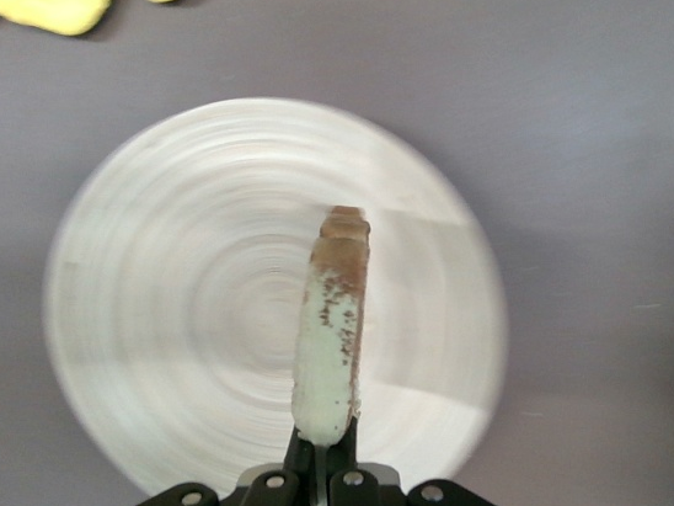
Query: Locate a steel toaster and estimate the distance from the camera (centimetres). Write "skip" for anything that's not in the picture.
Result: skip
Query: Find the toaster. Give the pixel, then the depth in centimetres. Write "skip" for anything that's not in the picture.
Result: skip
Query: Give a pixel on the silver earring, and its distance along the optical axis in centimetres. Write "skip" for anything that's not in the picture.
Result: skip
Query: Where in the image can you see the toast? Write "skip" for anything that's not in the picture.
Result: (x=333, y=341)
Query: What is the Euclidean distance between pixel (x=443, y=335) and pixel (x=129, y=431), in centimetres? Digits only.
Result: 23.8
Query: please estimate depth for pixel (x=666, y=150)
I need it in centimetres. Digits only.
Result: 29.4
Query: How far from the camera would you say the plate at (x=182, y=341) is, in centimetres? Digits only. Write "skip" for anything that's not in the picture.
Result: 34.5
